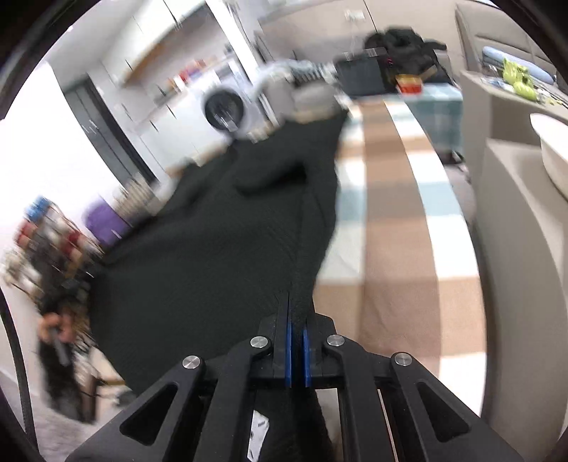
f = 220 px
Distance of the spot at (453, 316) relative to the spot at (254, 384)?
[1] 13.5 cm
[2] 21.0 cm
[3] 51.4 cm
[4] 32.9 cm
1
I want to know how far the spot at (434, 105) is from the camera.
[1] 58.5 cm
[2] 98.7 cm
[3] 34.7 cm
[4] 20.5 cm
1
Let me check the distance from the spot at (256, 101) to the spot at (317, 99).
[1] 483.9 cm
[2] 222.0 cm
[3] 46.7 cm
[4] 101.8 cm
3
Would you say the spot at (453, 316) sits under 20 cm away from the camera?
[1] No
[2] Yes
2
